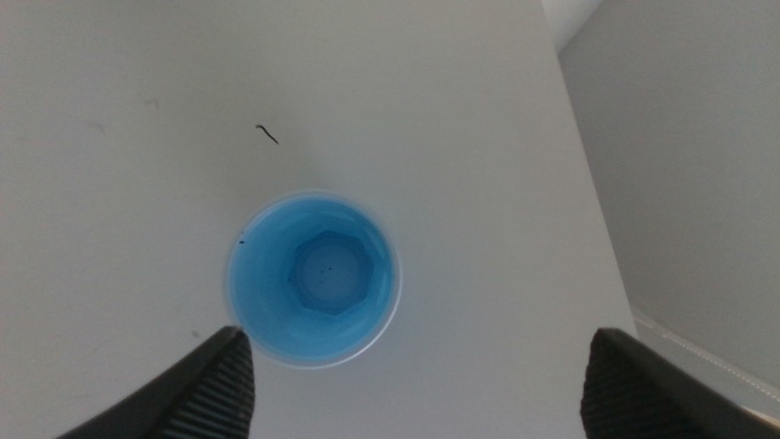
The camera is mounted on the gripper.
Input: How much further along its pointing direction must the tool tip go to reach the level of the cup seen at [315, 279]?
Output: 0.177 metres
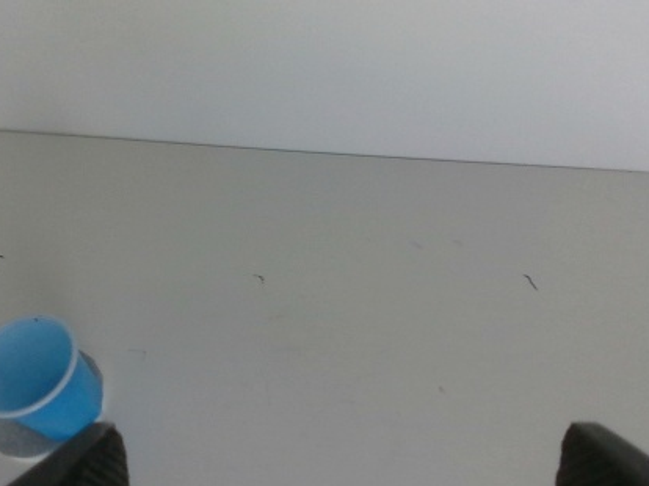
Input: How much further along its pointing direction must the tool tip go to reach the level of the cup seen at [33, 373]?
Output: 0.334 metres
